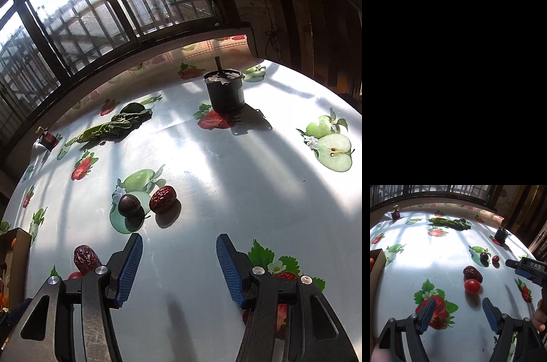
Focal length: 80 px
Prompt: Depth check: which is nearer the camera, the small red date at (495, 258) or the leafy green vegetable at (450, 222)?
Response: The small red date

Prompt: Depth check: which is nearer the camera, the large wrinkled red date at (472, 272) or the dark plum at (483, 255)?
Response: The large wrinkled red date

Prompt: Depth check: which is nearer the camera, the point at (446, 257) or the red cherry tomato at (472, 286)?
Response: The red cherry tomato at (472, 286)

